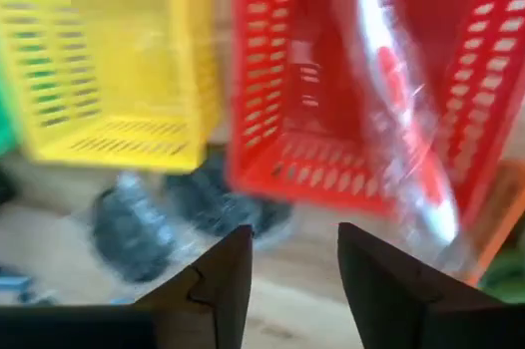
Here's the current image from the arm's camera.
Does a rightward nudge carry the toothbrush near (427, 192) toward the centre or away from the centre of the image?
[a] away from the centre [b] toward the centre
[a]
Would the left arm have the shorter reach to the toothbrush near (427, 192), if arms stood at the photo's left and right edges?
[a] no [b] yes
[a]
